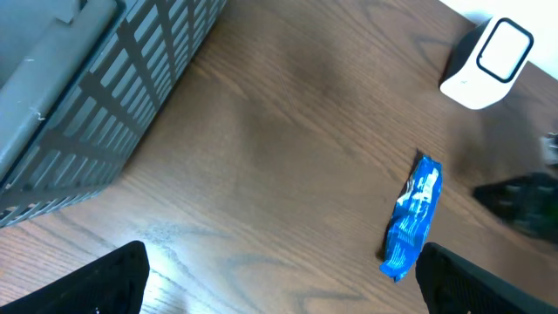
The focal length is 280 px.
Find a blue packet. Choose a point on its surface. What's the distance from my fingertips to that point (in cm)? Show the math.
Where the fingertips would meet: at (278, 257), depth ≈ 9.5 cm
Blue packet: at (415, 205), depth ≈ 44.4 cm
Forward = object depth - fingertip depth = 44.4 - 9.5 = 34.9 cm
Right of the fingertips ≈ 21.3 cm
Down from the fingertips ≈ 4.2 cm
Straight-line distance = √(forward² + right² + down²) = √(34.9² + 21.3² + 4.2²) = 41.1 cm
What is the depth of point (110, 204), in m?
0.36
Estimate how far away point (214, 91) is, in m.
0.41
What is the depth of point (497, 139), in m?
0.50
